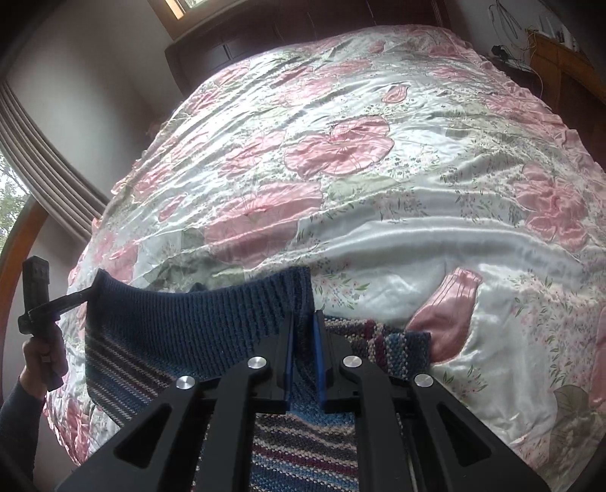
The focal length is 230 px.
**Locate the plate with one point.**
plate not visible

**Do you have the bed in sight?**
yes

